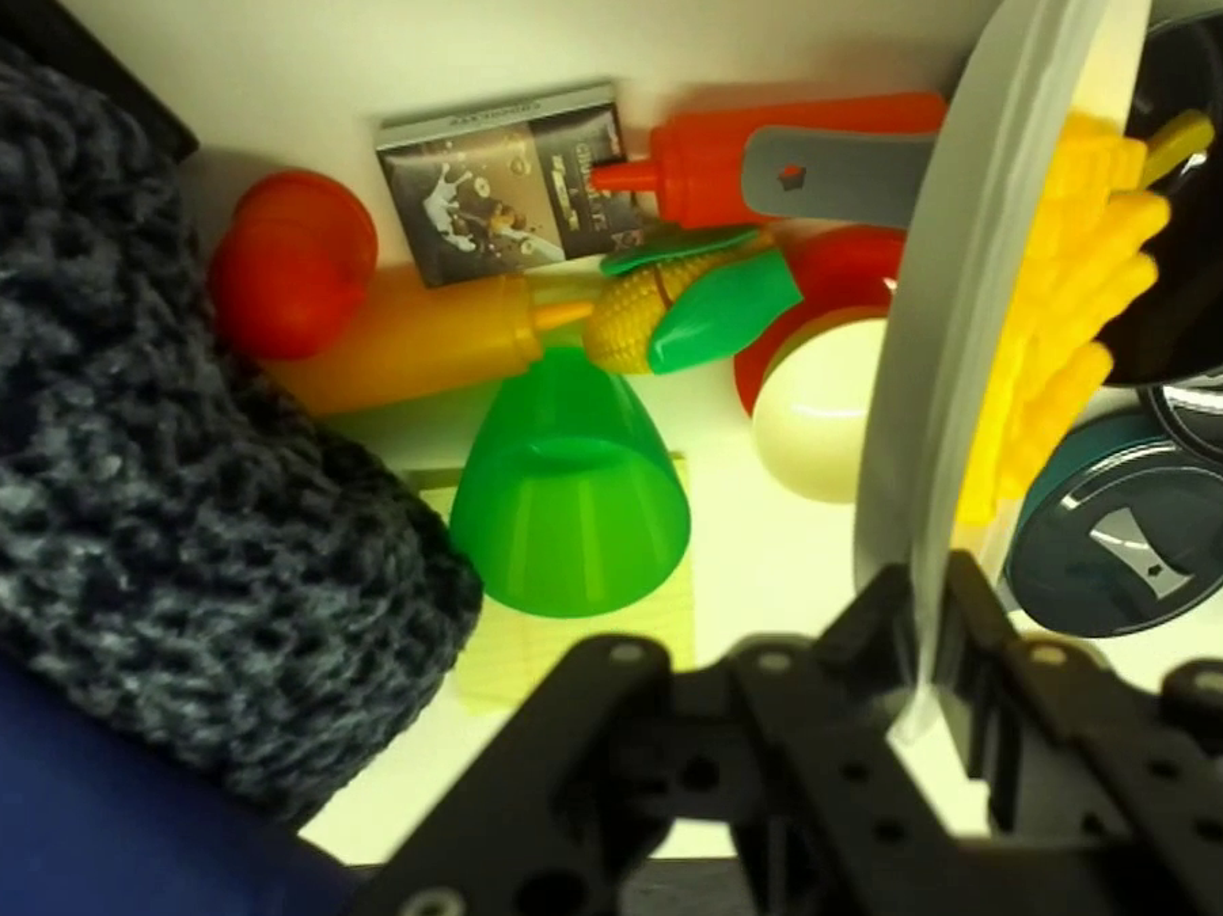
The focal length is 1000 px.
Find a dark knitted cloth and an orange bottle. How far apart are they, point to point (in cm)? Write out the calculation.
Dark knitted cloth: pixel (185, 551), depth ≈ 21.5 cm
Orange bottle: pixel (432, 341), depth ≈ 33.4 cm
Difference in the image plane ≈ 6.6 cm
Depth difference = 33.4 - 21.5 = 11.9 cm
Straight-line distance = √(difference in the image plane² + depth difference²) = √(6.6² + 11.9²) = 13.6 cm
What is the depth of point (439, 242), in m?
0.327
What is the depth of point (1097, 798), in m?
0.095
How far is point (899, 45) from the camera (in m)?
0.326
